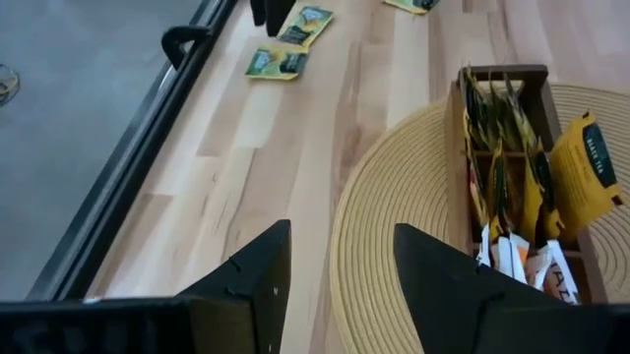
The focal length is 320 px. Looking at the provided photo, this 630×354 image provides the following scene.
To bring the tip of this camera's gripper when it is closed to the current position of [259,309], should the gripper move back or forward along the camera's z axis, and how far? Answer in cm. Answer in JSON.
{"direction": "back", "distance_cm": 4.3}

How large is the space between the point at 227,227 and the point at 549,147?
28.6cm

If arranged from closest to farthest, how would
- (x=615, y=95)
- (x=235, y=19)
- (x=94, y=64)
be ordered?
(x=615, y=95) → (x=235, y=19) → (x=94, y=64)

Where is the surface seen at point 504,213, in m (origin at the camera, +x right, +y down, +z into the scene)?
(0.120, 0.022, 0.203)

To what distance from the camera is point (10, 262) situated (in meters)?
1.471

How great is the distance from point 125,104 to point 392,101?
2029 mm

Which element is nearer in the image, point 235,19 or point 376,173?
point 376,173

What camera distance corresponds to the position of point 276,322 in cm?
8.3

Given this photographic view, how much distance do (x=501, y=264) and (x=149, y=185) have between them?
13.93 inches

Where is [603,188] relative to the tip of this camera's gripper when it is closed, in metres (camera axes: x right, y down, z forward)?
(0.144, -0.015, 0.060)

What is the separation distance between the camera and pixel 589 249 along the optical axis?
7.76 inches

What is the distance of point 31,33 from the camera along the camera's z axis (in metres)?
2.638

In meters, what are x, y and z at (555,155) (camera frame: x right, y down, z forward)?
(0.158, -0.016, 0.209)

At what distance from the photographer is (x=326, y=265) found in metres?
0.276

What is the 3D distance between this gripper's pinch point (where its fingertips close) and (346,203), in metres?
0.192

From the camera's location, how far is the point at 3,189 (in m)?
1.740

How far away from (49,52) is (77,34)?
0.792 ft

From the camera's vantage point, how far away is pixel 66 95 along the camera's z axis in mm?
2092

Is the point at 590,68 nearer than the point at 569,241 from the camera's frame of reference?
No

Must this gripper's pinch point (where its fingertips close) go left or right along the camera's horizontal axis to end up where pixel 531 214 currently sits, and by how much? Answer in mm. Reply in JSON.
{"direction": "right", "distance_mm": 124}

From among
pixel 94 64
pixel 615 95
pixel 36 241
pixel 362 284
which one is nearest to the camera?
pixel 362 284

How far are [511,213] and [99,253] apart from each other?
1.218 ft

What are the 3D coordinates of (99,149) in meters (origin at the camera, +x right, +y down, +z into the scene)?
(-1.207, -0.167, 1.750)

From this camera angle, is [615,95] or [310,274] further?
[615,95]

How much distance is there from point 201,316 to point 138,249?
0.333m

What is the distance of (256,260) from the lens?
0.075 metres

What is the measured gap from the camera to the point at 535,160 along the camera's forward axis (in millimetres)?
207
